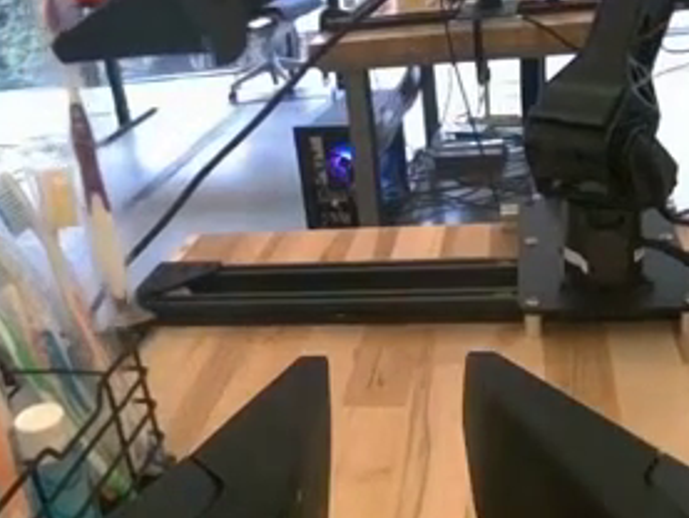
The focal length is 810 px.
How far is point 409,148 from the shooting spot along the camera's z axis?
314.0cm

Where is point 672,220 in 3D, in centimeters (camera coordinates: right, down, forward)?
(24.1, -2.9, 59.5)

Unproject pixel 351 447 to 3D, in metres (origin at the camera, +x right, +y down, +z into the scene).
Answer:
(0.004, 0.114, 0.491)

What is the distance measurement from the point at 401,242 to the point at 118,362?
1.192 ft

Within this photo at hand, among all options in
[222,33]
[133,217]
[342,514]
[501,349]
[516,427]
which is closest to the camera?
[516,427]

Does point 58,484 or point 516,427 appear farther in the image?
point 58,484

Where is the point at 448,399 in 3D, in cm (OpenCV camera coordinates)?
(6.7, 9.1, 52.5)

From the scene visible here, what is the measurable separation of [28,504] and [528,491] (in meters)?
0.323

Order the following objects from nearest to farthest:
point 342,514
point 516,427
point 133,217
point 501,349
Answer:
point 516,427
point 342,514
point 501,349
point 133,217

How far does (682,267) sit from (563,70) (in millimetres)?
169

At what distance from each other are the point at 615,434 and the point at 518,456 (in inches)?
0.40

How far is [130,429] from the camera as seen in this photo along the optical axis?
44.4cm

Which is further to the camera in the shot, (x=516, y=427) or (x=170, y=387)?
(x=170, y=387)

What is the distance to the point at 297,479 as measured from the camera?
0.070 m

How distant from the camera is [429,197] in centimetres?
267.7

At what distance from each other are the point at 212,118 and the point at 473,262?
4.080 metres

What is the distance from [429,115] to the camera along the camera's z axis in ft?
10.299

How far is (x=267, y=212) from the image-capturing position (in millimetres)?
3036

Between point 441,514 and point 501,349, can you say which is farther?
point 501,349

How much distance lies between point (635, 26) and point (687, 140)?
2.886 m

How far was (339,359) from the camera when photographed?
1.927ft

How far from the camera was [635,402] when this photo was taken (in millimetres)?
498

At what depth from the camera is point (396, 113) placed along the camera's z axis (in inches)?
106.98
